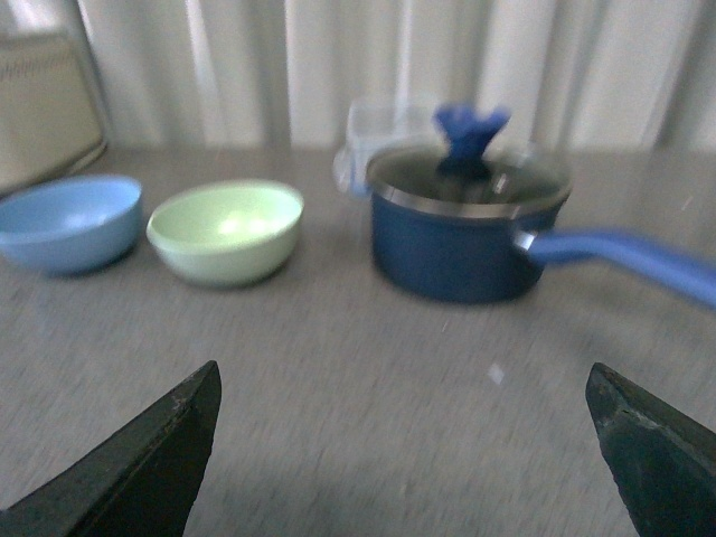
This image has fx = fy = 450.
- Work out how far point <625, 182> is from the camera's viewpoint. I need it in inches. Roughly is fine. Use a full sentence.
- Point <625, 182> has a depth from the camera of 21 inches.
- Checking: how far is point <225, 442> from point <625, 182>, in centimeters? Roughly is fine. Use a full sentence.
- From point <225, 442> to point <625, 182> it is 54 centimeters.
